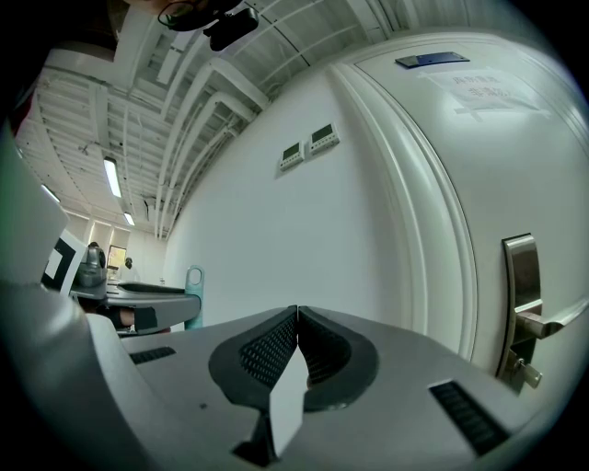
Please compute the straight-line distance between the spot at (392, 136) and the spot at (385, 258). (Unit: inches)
9.8 in
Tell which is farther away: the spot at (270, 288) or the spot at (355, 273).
the spot at (270, 288)
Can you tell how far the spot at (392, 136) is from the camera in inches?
8.5 in
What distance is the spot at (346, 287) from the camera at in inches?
9.0 in
